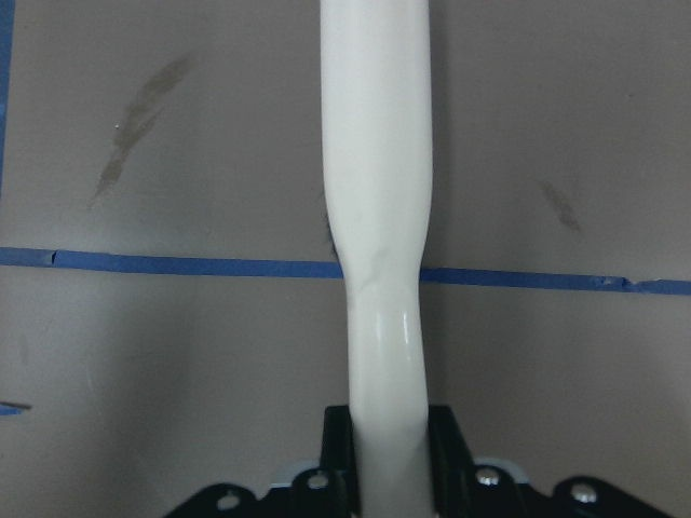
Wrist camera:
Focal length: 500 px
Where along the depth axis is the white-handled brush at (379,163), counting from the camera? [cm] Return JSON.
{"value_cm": 16.6}
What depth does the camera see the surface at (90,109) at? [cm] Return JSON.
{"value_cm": 28.9}
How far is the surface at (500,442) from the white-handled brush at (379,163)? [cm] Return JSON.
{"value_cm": 23.4}
